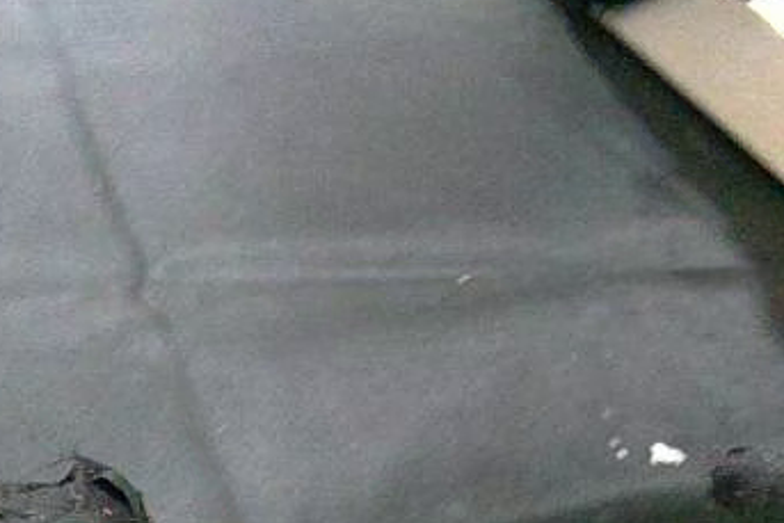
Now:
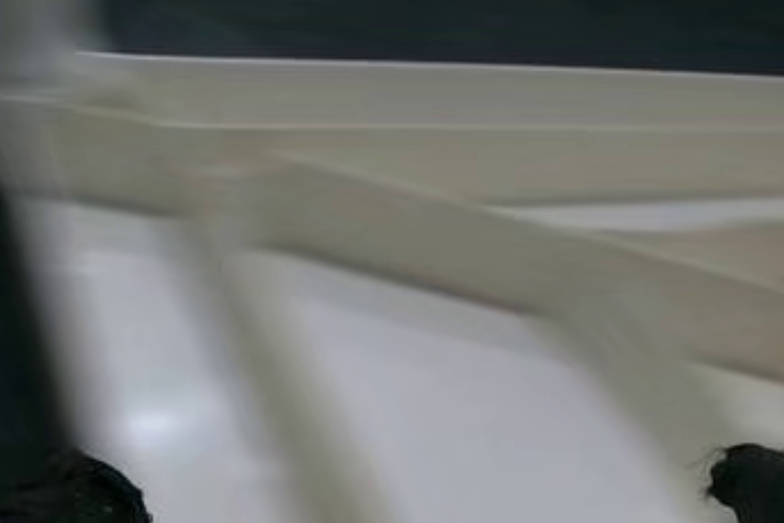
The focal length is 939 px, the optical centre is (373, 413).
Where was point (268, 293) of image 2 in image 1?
out of view
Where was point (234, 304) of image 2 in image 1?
out of view
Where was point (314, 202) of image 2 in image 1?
out of view
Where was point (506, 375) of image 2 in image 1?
out of view
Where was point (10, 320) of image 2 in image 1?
out of view
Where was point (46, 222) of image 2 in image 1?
out of view
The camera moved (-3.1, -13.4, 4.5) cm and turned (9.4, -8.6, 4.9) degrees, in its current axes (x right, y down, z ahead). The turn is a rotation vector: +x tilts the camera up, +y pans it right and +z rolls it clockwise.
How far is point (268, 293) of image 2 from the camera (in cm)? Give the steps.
Match in image 1: out of view, so can't triangulate
Depth ≈ 30.0 cm
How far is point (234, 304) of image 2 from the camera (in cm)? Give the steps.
Match in image 1: out of view, so can't triangulate
Depth ≈ 29.4 cm
